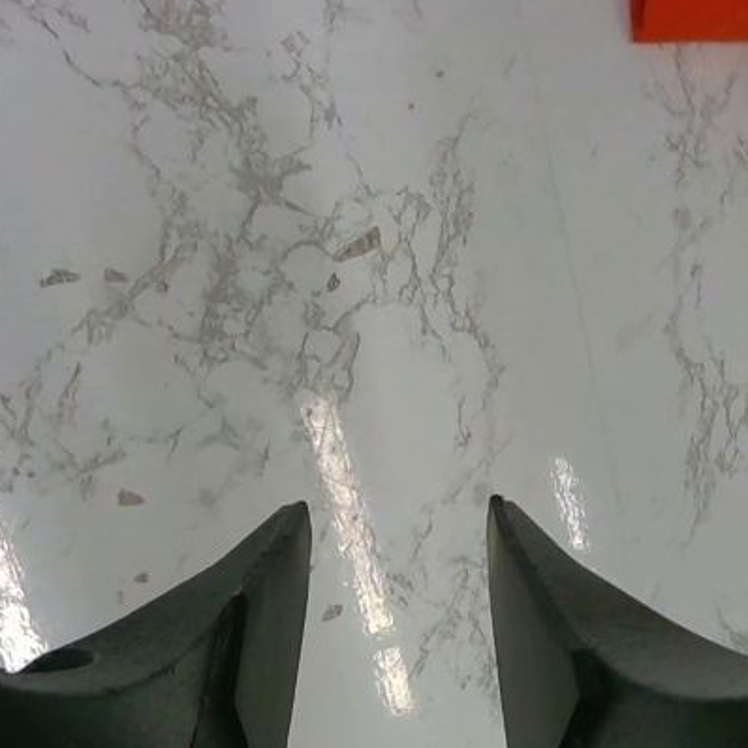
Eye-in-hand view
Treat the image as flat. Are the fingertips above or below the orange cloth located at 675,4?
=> In the image, the fingertips are below the orange cloth located at 675,4.
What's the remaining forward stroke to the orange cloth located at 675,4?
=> Something like 34.6 centimeters.
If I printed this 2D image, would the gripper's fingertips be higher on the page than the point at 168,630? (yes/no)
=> Yes.
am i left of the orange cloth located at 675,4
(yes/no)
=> yes
